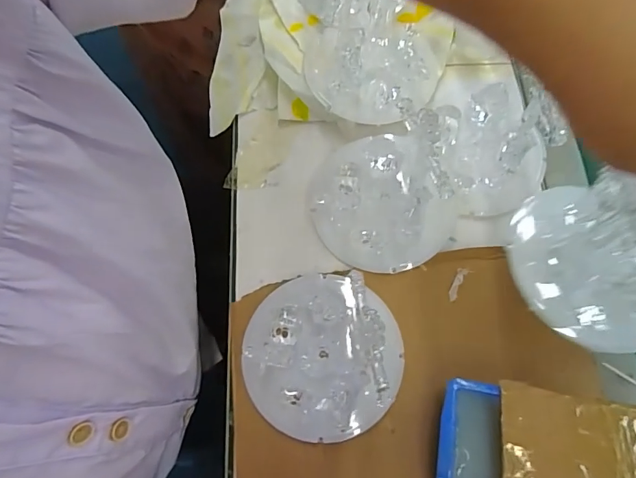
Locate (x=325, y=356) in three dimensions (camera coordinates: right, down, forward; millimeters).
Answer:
(6, 93, 338)

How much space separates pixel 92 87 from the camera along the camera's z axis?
203 millimetres

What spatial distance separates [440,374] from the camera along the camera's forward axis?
1.154 feet

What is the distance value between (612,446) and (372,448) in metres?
0.160

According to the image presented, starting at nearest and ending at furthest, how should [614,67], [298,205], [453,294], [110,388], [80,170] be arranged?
[614,67]
[80,170]
[110,388]
[453,294]
[298,205]

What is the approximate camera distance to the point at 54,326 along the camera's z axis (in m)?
0.207

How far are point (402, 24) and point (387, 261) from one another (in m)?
0.253

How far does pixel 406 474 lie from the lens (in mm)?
319

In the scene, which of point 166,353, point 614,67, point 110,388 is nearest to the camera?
point 614,67

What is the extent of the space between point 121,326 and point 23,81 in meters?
0.132

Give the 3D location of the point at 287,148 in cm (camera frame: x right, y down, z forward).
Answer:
(-3.0, -9.0, 42.2)

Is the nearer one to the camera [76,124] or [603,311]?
[76,124]

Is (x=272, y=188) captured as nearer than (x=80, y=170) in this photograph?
No

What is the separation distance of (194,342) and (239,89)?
26.3cm

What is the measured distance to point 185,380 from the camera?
32.3 cm

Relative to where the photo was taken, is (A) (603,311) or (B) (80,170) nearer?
(B) (80,170)

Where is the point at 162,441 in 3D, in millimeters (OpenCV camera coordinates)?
(-109, 141, 296)

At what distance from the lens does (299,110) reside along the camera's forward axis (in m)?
0.425

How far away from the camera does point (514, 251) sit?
0.341 metres

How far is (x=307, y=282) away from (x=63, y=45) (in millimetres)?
244

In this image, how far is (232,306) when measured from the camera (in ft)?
1.227

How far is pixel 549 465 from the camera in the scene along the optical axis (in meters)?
0.270

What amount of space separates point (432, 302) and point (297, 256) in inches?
5.00
